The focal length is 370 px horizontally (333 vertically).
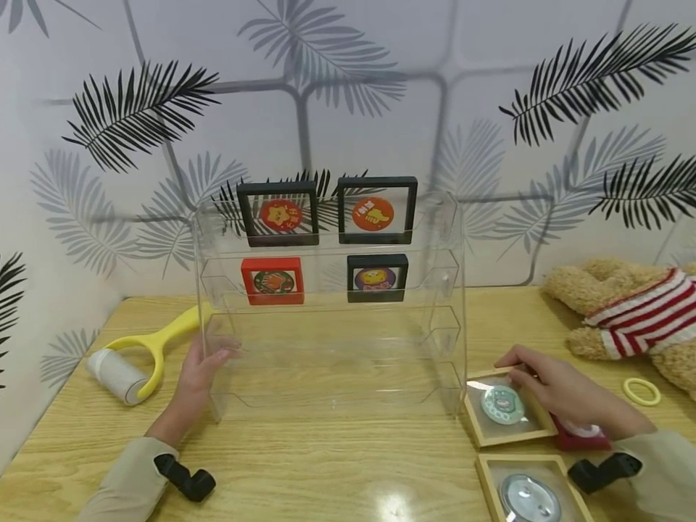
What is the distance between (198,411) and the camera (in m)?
0.42

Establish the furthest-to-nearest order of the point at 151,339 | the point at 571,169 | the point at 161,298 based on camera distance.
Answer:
the point at 161,298, the point at 571,169, the point at 151,339

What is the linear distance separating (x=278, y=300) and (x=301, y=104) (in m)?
0.29

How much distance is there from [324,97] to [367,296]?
11.58 inches

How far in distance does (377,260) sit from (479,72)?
0.999 feet

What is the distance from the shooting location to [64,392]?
507 millimetres

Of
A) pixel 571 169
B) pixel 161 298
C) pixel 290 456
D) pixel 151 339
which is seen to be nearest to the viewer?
pixel 290 456

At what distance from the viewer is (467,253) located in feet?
2.21

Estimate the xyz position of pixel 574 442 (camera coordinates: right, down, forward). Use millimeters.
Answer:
(254, 228, 446)

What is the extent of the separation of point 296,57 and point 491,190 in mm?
355

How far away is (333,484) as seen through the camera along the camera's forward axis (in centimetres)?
41.5

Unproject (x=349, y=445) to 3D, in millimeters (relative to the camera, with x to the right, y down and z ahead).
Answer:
(0, 247, 454)

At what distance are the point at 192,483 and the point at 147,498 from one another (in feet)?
0.15

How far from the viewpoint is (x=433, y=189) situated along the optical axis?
593 mm

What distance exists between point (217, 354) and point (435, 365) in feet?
1.02

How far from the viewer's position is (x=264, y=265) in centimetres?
43.5

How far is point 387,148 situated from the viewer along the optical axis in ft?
1.79

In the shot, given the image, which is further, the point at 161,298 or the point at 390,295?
the point at 161,298

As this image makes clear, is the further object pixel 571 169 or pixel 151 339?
pixel 571 169

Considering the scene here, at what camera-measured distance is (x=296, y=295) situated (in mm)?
474

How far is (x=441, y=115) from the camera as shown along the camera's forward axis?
53.0 cm

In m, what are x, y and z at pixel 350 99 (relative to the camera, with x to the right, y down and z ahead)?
(0.003, -0.235, 0.496)
